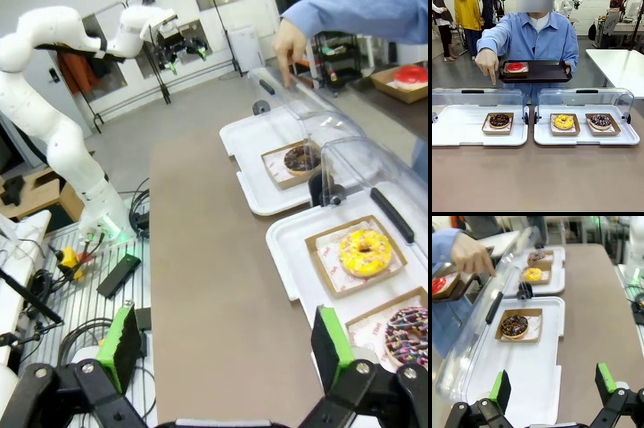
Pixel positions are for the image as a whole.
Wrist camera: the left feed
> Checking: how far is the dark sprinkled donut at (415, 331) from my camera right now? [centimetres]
The dark sprinkled donut at (415, 331) sits about 37.1 centimetres away.
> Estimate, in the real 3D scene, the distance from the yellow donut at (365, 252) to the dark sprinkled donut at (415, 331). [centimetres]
Best guess: 17.1 centimetres.
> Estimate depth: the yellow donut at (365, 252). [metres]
Estimated at 0.506 metres.
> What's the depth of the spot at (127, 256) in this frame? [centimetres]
Maybe 94.3 centimetres.
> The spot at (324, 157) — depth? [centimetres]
It's 53.1 centimetres away.
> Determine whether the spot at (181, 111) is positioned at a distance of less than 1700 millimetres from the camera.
No
